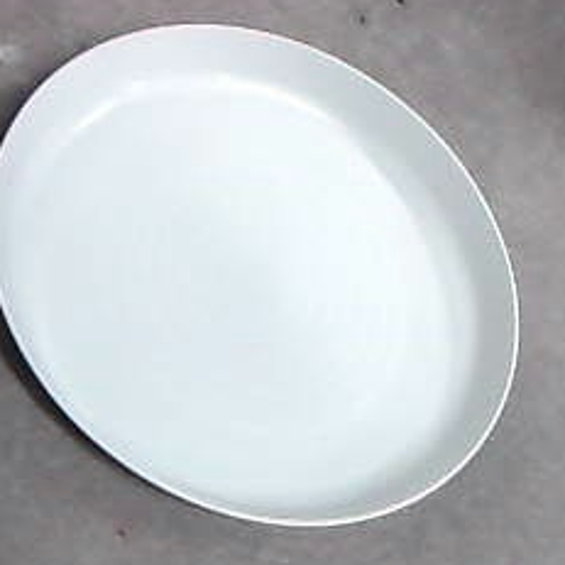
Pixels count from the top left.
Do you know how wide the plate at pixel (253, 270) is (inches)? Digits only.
7.4
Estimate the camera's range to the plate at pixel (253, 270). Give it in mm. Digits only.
386
